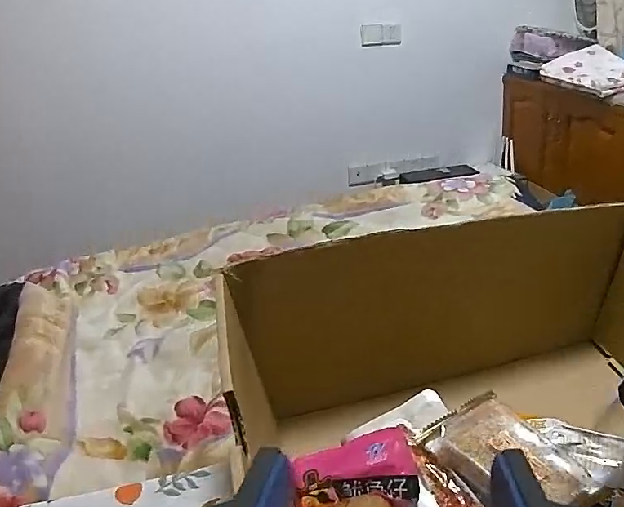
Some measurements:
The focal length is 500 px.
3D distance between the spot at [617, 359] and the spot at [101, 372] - 31.8 in.
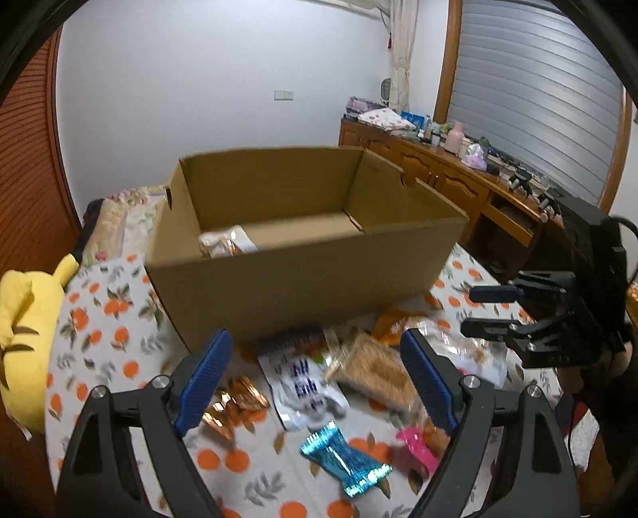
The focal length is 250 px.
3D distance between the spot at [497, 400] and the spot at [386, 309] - 8.9 in.
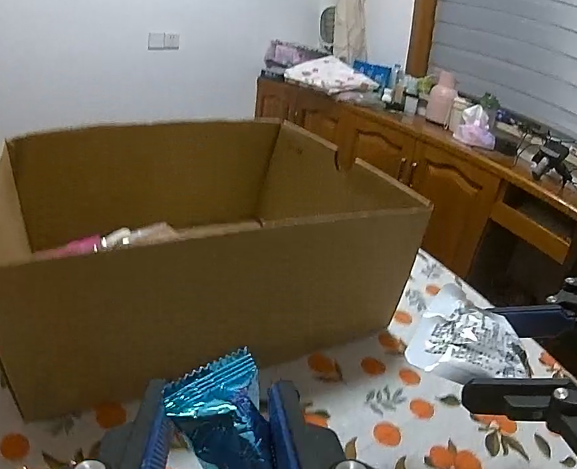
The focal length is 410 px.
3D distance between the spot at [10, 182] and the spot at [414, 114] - 71.5 in.
